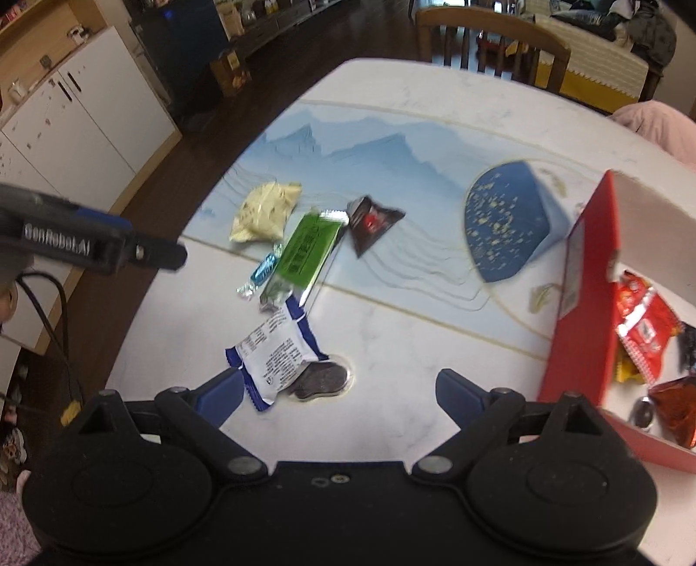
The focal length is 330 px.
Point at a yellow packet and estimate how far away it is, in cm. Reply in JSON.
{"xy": [266, 207], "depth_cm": 31.6}
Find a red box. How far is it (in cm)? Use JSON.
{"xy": [605, 238], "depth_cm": 18.8}
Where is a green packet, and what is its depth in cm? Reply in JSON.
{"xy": [317, 232], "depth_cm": 31.6}
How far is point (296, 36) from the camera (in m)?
2.308
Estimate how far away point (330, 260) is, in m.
0.324
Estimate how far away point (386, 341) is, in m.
0.281
